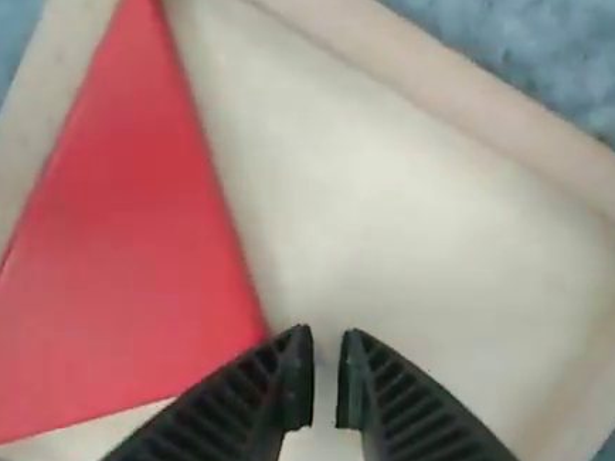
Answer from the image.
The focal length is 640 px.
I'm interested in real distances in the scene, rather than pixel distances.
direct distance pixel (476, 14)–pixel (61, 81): 0.071 m
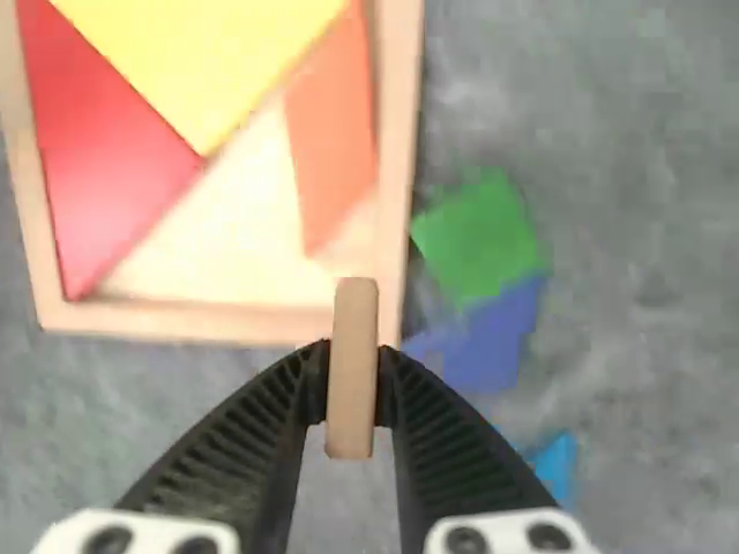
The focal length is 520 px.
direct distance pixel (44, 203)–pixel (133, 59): 0.056 m
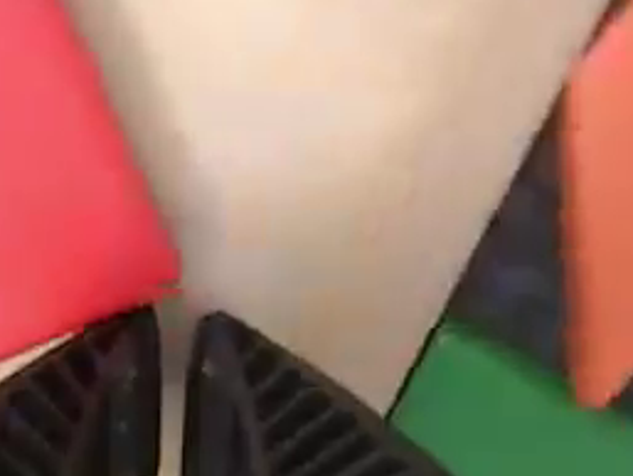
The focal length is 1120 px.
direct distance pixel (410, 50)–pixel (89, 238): 0.038 m
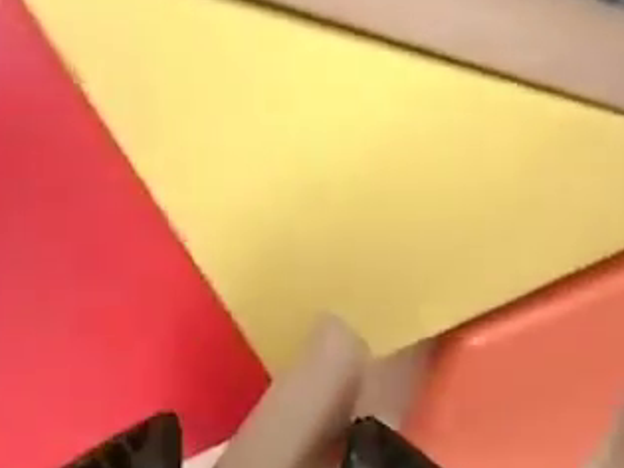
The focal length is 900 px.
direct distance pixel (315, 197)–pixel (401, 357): 0.030 m
